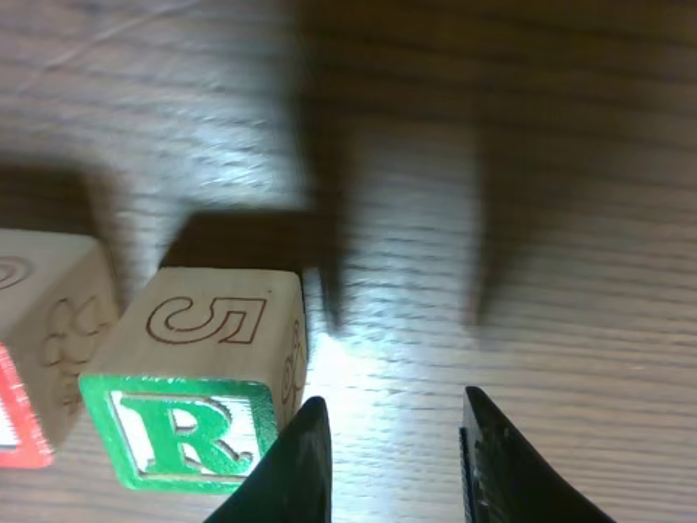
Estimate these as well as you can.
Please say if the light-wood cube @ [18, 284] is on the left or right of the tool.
Should be left.
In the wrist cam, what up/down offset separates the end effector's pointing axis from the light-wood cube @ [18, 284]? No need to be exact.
Just 3 centimetres up.
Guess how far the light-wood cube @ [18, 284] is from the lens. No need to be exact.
The camera is 8 centimetres from the light-wood cube @ [18, 284].
